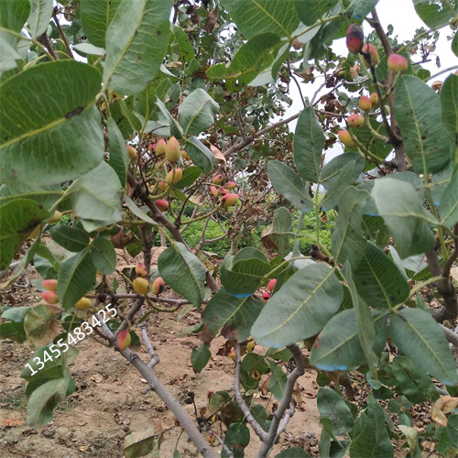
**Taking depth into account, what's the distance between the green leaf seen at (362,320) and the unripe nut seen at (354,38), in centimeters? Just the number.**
20

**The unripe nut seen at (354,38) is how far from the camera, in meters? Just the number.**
0.43

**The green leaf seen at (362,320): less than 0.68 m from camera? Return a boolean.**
true

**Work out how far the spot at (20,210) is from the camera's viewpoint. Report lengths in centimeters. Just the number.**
35

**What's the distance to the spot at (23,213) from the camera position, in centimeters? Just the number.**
35

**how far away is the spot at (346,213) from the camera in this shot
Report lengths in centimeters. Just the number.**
36

